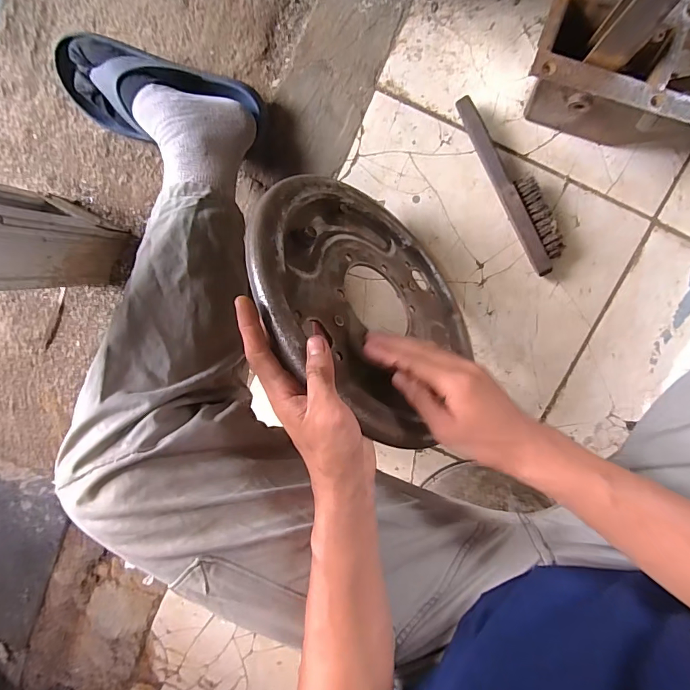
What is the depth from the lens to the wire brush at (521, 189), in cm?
52.1
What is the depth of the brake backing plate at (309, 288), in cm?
42.4
